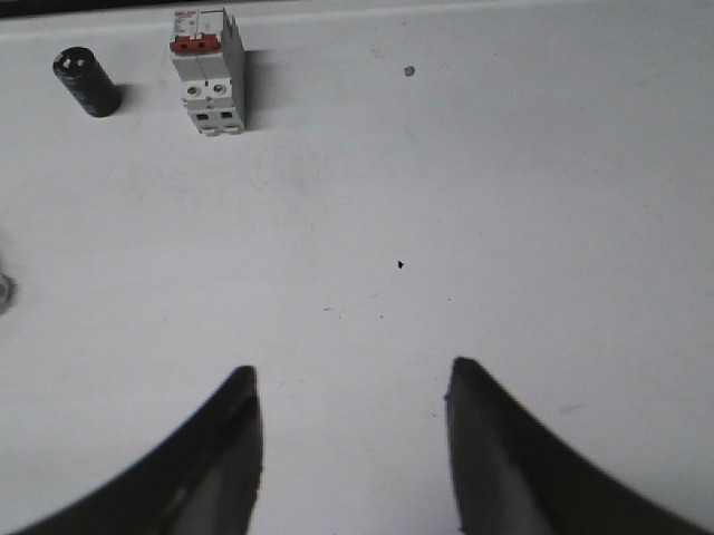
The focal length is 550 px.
Input: The spot at (78, 83) or the spot at (446, 389): which one is nearer the camera?
Output: the spot at (446, 389)
Input: The spot at (474, 436) or the spot at (628, 305): which one is nearer the camera?
Output: the spot at (474, 436)
Input: The spot at (81, 273) or the spot at (225, 428): which one is nearer the camera?
Output: the spot at (225, 428)
Input: How far off is the spot at (621, 122) from whoever took this picture? (Unit: millimeters)
Output: approx. 417 mm
Input: Distance between the spot at (225, 428) and the spot at (628, 305) please
(Unit: millimeters)
Output: approx. 338 mm
